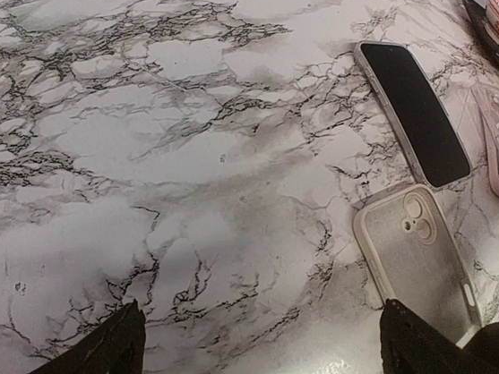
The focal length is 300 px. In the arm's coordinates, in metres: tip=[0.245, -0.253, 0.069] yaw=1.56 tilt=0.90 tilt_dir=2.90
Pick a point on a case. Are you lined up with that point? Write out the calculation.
Case: at (406, 242)
Going straight down, the gripper lands at: (231, 313)
Offset right in the picture ≈ 0.123 m
Offset up in the picture ≈ 0.040 m
Picture right, in the arm's axes = (cos(yaw), sin(yaw)) = (cos(1.56), sin(1.56)) = (0.011, 1.000)
Picture up, in the arm's axes = (-sin(yaw), cos(yaw)) = (-1.000, 0.011)
Move = offset right × picture right + offset up × picture up = 0.123 × (0.011, 1.000) + 0.040 × (-1.000, 0.011) = (-0.039, 0.123) m
Goal = tip + move = (0.245, -0.253) + (-0.039, 0.123) = (0.206, -0.130) m
Distance to move = √((-0.039)² + 0.123²) = 0.129 m
Lined up (within 0.02 m)? 0.129 ≥ 0.02, so no
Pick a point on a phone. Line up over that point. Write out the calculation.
Phone: at (435, 154)
Going straight down, the gripper lands at: (231, 313)
Offset right in the picture ≈ 0.165 m
Offset up in the picture ≈ 0.109 m
Picture right, in the arm's axes = (cos(yaw), sin(yaw)) = (cos(1.56), sin(1.56)) = (0.011, 1.000)
Picture up, in the arm's axes = (-sin(yaw), cos(yaw)) = (-1.000, 0.011)
Move = offset right × picture right + offset up × picture up = 0.165 × (0.011, 1.000) + 0.109 × (-1.000, 0.011) = (-0.107, 0.166) m
Goal = tip + move = (0.245, -0.253) + (-0.107, 0.166) = (0.138, -0.087) m
Distance to move = √((-0.107)² + 0.166²) = 0.197 m
Already lined up (within 0.02 m)? 0.197 ≥ 0.02, so no
